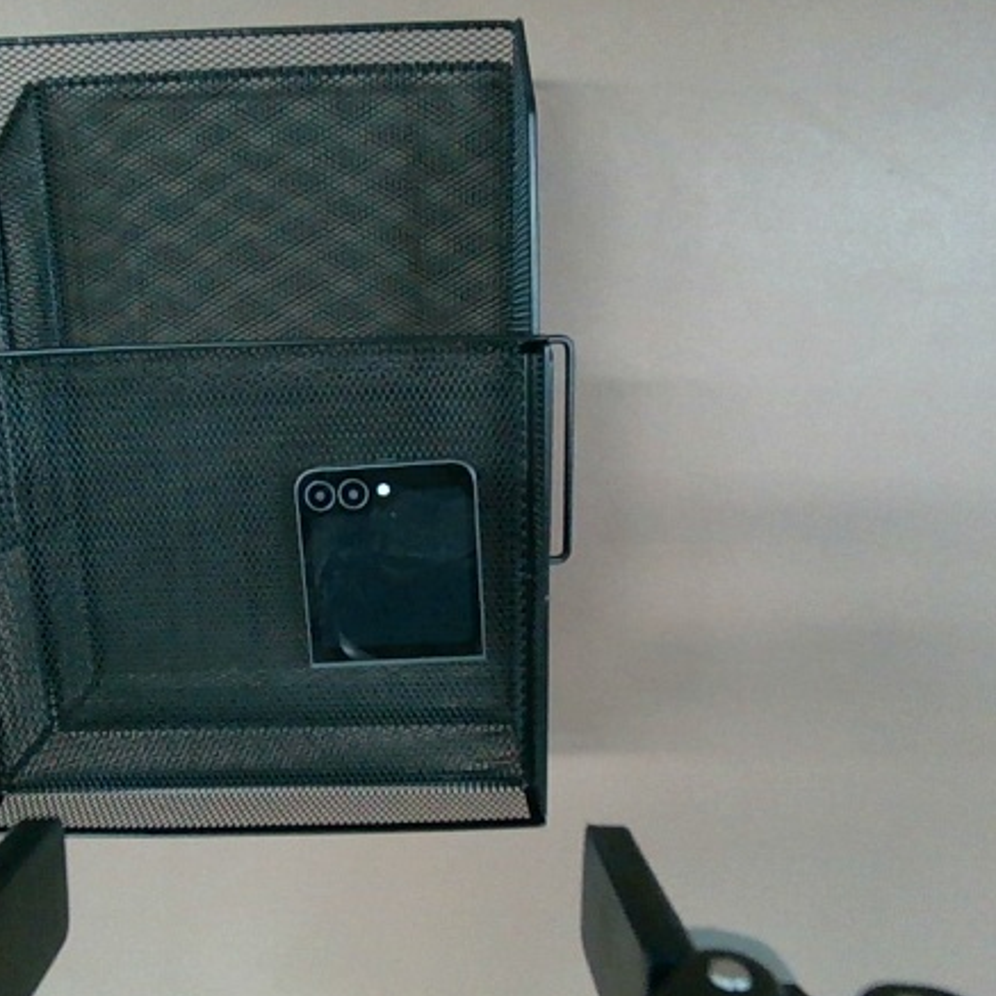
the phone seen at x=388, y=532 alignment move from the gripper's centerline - 1.2 cm to the right, 3.5 cm up
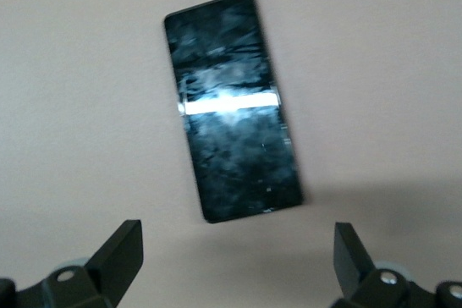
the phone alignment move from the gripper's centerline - 1.2 cm to the left, 5.5 cm up
